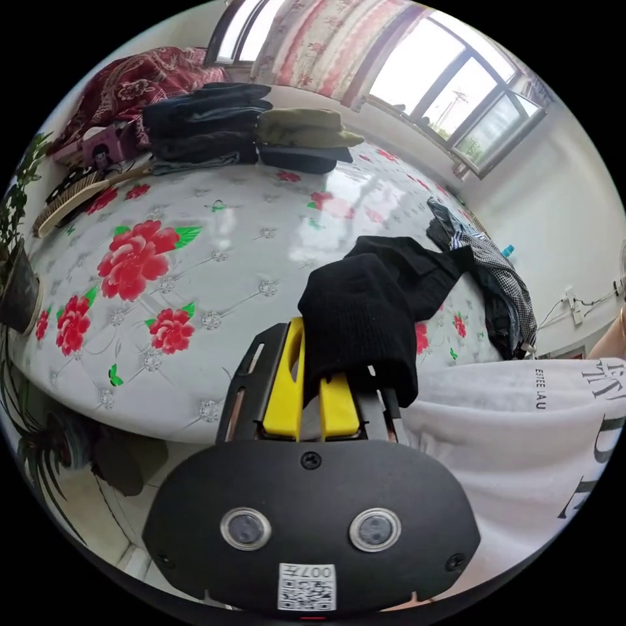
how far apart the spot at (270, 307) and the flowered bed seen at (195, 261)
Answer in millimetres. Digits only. 193
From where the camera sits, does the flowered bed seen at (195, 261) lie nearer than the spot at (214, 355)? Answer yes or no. no
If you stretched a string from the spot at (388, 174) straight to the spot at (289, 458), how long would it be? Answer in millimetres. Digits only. 1411
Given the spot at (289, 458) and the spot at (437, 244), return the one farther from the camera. spot at (437, 244)
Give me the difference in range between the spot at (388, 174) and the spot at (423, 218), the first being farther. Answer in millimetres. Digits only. 126
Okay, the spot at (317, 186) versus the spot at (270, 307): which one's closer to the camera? spot at (270, 307)
